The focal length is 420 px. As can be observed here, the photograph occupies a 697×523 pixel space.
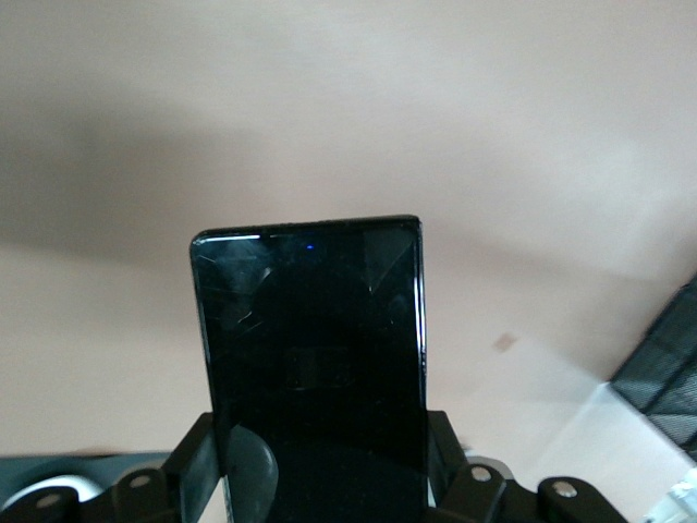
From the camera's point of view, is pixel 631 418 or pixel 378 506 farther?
pixel 631 418

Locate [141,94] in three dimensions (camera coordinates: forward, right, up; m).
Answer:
(0.243, -0.122, 0.100)

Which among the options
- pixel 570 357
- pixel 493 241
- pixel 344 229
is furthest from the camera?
pixel 570 357

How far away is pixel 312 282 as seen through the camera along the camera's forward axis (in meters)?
0.131

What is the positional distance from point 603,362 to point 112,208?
0.661 metres

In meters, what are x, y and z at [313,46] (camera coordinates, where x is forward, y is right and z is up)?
(0.264, -0.024, 0.139)

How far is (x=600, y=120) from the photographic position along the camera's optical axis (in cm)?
38.2

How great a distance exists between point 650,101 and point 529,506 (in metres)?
0.431

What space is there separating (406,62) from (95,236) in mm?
240

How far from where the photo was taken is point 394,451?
0.145 meters

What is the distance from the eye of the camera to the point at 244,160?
11.19 inches

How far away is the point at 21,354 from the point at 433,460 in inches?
11.99

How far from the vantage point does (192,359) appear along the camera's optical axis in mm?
350

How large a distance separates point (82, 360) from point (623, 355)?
0.699 meters

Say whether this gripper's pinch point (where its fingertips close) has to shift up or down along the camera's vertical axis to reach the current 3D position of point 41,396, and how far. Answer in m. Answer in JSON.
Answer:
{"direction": "down", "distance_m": 0.036}

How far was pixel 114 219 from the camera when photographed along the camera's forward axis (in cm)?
27.3

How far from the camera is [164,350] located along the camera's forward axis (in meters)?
0.336

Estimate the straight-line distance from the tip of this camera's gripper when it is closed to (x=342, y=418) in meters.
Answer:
0.027

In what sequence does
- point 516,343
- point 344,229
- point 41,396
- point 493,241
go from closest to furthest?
point 344,229 → point 41,396 → point 493,241 → point 516,343

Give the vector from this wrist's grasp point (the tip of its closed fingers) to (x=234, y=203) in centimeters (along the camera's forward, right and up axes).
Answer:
(13.3, -7.2, 10.7)

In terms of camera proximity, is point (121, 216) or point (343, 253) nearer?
point (343, 253)

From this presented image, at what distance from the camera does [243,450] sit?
0.463 ft

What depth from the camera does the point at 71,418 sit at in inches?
13.22

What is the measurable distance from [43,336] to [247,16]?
254mm

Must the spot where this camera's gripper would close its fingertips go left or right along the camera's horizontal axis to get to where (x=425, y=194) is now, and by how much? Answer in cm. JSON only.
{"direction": "right", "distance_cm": 7.2}

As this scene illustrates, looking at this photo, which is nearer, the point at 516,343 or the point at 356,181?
the point at 356,181

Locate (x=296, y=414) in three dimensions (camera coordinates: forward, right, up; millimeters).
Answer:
(140, -18, -49)
